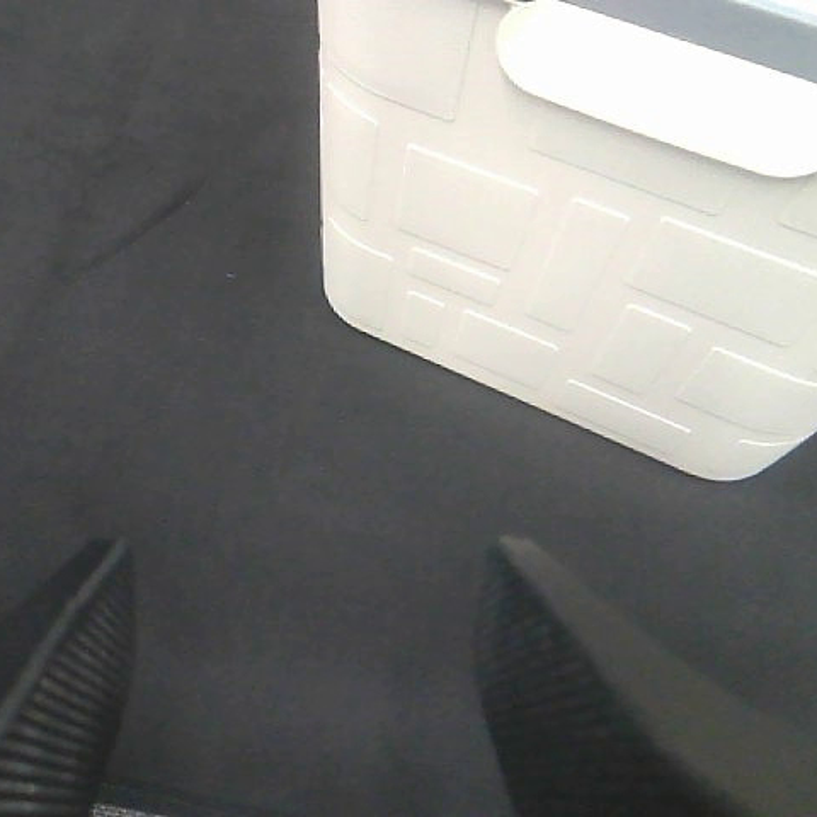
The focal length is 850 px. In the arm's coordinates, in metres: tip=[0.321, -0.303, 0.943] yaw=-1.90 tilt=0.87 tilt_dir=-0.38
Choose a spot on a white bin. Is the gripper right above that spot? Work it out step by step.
White bin: pixel (562, 291)
Going straight down, the gripper lands at: (254, 753)
Error right in the image ≈ 0.102 m
Error up in the image ≈ 0.141 m
Image right, in the arm's axes = (cos(yaw), sin(yaw)) = (cos(-1.90), sin(-1.90)) = (-0.323, -0.946)
Image up, in the arm's axes = (-sin(yaw), cos(yaw)) = (0.946, -0.323)
Move = error right × image right + error up × image up = 0.102 × (-0.323, -0.946) + 0.141 × (0.946, -0.323) = (0.100, -0.142) m
Target = tip + move = (0.321, -0.303) + (0.100, -0.142) = (0.421, -0.445) m
Length of the move = √(0.100² + (-0.142)²) = 0.174 m
Lined up (within 0.02 m)? 0.174 ≥ 0.02, so no
